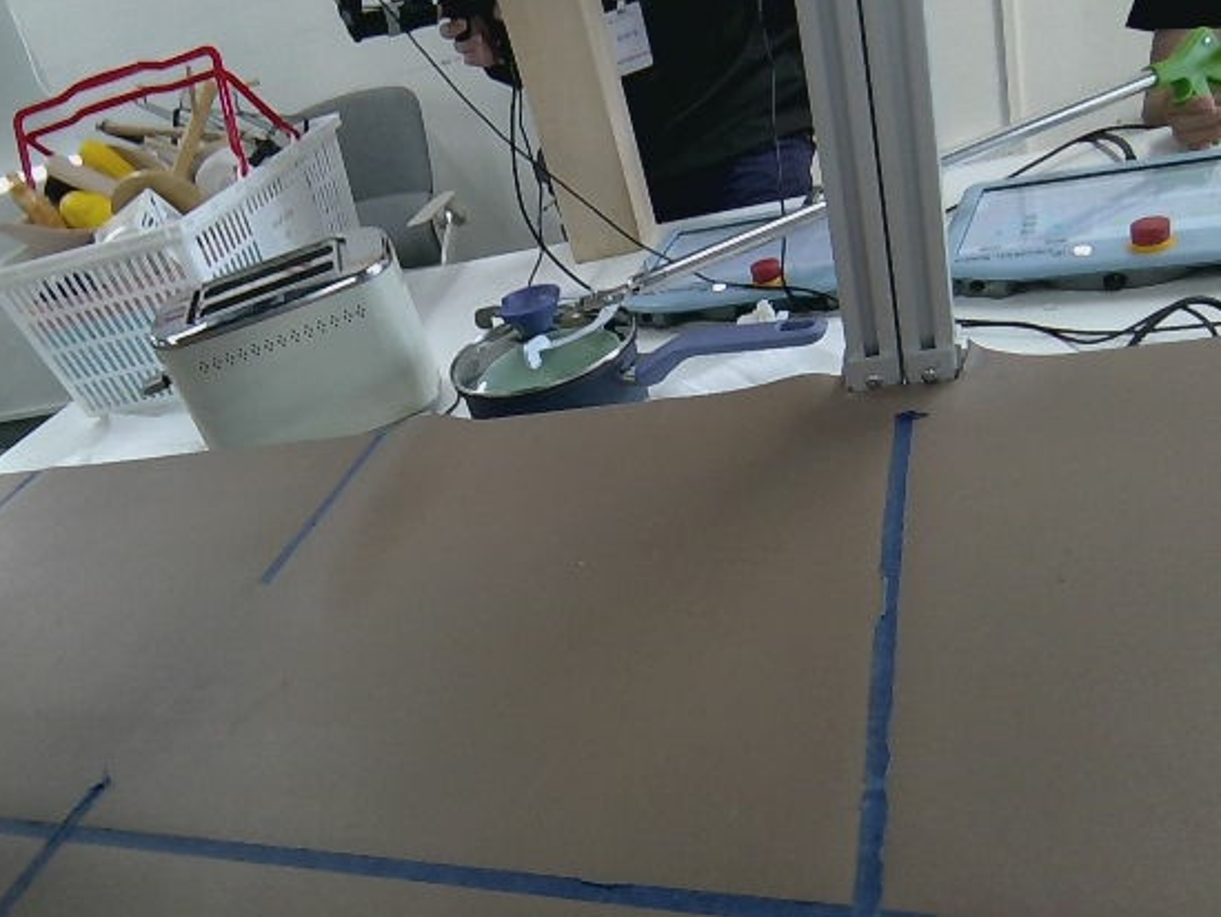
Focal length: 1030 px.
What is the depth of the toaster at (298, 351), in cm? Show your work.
Physical size ≈ 23.8 cm
Edge pixels: (182, 394), (413, 310)
Apparent size = √((413 - 182)² + (394 - 310)²) = 246 px
Distance from the camera = focal length · physical size / apparent size = 1030 · 23.8 / 246 = 99.7 cm
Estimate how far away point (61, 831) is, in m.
0.54
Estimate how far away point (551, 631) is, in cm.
55.3
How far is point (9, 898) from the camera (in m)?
0.51
